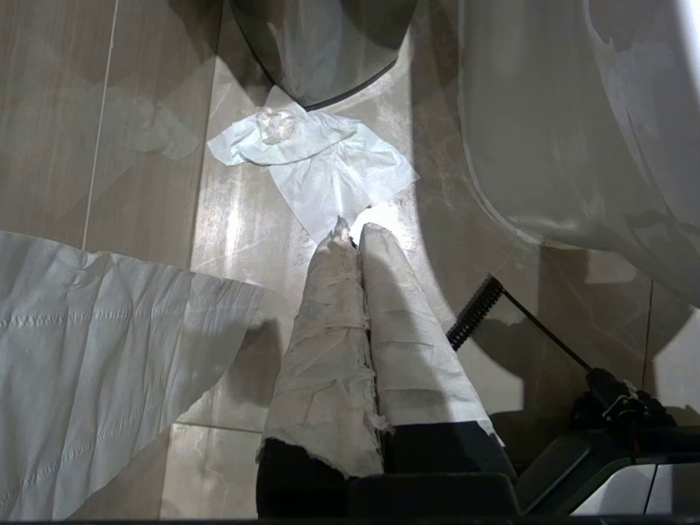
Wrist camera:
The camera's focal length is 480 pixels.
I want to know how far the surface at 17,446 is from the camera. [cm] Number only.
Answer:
13.2
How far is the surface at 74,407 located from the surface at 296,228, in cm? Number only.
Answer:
47.8
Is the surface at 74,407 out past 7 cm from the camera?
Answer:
yes
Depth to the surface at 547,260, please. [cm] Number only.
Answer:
66.3
